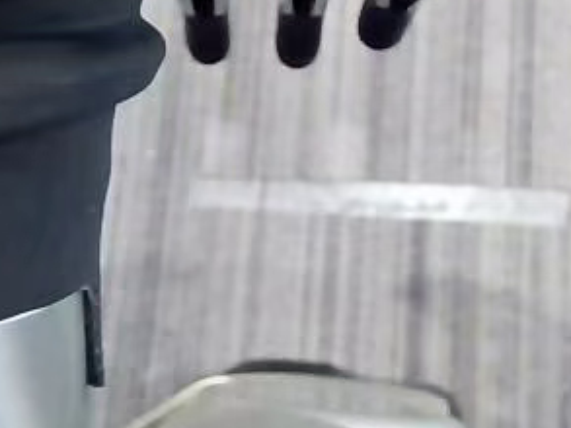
what's the real distance the spot at <152, 347> to the spot at <384, 232>
I need it in meters. Just the number. 0.212
Estimate the camera's range to the spot at <394, 279>. I need it in meters. Just the number. 0.484
what is distance of the spot at <511, 240> to the camera
I need it in meters. Just the number. 0.485
Which is closer to where the photo was taken from, the spot at <152, 347> or the spot at <2, 53>? spot at <2, 53>
How far away does the spot at <180, 133> sit from the point where this was shot (meters)? Just the number. 0.514
how far is the spot at <285, 201> from the spot at <511, 240> in real life
I need it in meters. Just the number. 0.181
How far back from the lens is the spot at <384, 232> (meters)? Just the number. 0.492
